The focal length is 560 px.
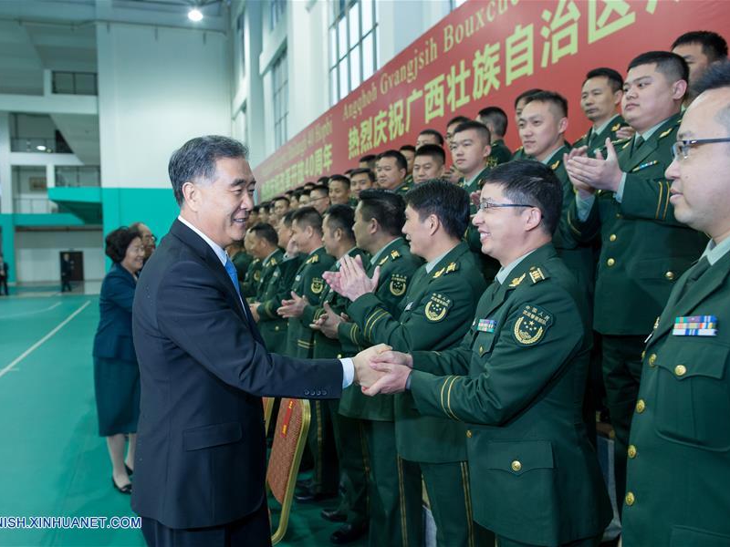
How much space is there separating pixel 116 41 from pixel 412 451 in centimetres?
1855

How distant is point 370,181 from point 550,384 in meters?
3.27

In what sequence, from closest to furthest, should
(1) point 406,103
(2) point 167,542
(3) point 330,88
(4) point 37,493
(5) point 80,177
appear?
(2) point 167,542
(4) point 37,493
(1) point 406,103
(3) point 330,88
(5) point 80,177

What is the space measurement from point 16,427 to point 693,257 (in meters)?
5.07

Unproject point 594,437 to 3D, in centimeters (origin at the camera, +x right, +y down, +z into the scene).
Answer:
(98, 70, 239)

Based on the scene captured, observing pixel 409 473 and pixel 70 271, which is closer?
pixel 409 473

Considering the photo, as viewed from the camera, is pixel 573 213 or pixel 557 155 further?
pixel 557 155

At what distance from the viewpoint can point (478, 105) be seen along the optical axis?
14.1ft

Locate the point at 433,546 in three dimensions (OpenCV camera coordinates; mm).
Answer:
(294, 1165, 2389)

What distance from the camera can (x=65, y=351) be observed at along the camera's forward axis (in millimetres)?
7915

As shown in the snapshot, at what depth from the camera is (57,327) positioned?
10.3 metres

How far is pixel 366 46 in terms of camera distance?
26.6 feet

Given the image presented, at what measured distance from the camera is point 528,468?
1438 millimetres

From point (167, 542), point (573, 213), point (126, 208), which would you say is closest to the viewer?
point (167, 542)

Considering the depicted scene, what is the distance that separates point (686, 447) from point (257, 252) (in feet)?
14.2

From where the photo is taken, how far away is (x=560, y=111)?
107 inches

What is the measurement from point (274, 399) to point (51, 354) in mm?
6269

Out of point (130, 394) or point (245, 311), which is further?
point (130, 394)

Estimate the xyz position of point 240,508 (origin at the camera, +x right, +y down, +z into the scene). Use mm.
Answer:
(-325, 613, 1461)

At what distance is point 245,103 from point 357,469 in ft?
50.7

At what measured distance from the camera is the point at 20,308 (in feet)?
44.9

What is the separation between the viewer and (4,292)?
19.5 metres

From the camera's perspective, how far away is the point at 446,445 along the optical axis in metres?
1.97
